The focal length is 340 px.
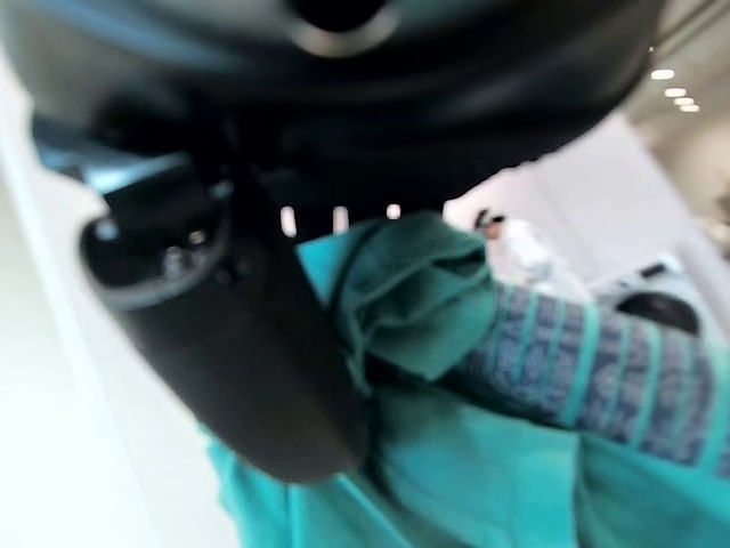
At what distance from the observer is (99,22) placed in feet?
0.151

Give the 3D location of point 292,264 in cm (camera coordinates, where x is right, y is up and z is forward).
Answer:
(-1.4, 0.4, 6.7)

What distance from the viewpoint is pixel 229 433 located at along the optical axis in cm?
7.9

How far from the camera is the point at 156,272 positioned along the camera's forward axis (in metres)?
0.060

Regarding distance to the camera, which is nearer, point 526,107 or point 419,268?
point 526,107

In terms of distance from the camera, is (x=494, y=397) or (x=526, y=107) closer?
(x=526, y=107)

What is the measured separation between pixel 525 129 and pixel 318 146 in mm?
44

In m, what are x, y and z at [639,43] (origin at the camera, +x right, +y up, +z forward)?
(0.051, 0.045, 0.062)

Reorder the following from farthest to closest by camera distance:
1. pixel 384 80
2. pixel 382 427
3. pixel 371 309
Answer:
pixel 382 427 > pixel 371 309 > pixel 384 80

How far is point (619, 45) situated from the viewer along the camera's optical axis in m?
0.061

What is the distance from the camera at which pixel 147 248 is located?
6.2 centimetres

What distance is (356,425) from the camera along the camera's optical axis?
9.0 centimetres

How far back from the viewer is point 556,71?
6.1 centimetres

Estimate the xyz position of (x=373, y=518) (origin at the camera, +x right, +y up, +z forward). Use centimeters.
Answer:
(0.3, -8.8, 13.0)

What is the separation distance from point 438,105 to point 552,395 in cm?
11.6

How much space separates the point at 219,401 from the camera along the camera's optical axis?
0.074m

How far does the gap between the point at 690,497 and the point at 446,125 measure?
5.96 inches

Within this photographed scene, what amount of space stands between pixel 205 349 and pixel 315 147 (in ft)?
0.147

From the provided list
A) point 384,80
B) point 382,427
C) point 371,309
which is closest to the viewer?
point 384,80

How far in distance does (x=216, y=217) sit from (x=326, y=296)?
1.21 inches

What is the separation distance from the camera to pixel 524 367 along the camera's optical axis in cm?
13.3

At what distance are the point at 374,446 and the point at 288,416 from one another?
0.200 feet
